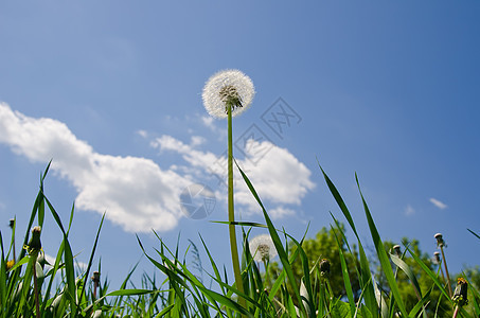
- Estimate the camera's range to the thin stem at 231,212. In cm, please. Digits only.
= 46.7
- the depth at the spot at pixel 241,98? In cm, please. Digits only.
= 61.6
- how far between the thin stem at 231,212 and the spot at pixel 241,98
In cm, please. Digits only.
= 18.2
